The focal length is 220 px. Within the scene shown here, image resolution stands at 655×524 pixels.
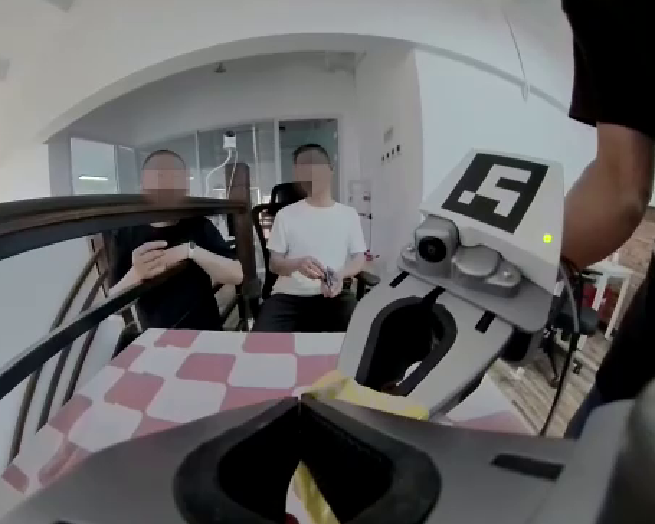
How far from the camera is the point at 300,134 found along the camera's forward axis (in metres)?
3.149

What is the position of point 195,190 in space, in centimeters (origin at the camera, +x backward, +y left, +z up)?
(-316.0, 217.0, 126.0)

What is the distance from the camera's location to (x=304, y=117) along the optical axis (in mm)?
2837

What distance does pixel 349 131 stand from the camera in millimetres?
2887

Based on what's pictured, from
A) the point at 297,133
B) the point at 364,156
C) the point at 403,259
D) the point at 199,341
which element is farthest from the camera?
the point at 297,133

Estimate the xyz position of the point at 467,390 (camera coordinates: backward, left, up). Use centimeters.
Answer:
(-9.3, -7.5, -6.4)

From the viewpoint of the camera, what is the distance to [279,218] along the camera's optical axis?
108.4 cm

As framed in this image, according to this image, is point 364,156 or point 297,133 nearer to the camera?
point 364,156

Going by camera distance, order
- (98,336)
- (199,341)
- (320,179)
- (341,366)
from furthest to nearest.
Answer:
(98,336) > (320,179) > (199,341) > (341,366)

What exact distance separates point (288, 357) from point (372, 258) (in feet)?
7.441

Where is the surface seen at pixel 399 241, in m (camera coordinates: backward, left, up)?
(-1.898, -0.631, 0.188)

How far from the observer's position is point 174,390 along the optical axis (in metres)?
0.207

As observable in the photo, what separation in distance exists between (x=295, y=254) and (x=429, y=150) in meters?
1.159

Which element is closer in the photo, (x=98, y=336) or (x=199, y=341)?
(x=199, y=341)

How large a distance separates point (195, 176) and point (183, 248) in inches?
127.24

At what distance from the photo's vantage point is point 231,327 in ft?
3.812

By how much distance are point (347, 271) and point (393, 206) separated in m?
1.174

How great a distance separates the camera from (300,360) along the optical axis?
296mm

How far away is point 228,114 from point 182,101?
28.93 inches

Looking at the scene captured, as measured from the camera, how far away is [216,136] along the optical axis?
9.720 ft

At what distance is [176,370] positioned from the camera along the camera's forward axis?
0.796ft

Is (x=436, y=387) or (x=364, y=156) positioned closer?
(x=436, y=387)

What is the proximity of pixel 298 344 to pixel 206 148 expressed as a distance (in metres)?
3.816
